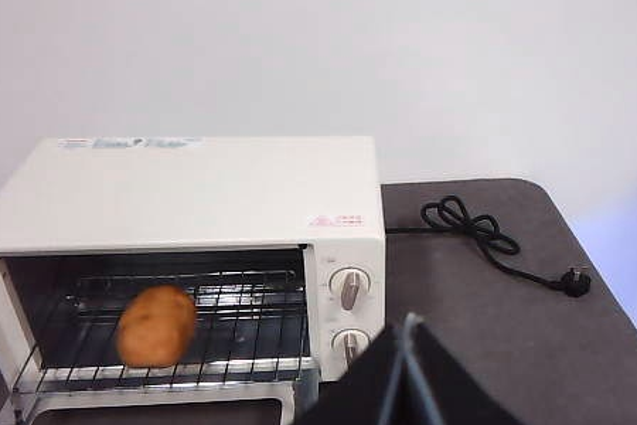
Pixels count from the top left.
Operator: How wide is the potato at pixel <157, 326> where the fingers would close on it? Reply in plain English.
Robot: The physical width of the potato at pixel <157, 326> comes out to 2.6 in.
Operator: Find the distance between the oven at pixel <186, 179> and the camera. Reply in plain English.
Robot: The distance between the camera and the oven at pixel <186, 179> comes out to 25.1 in.
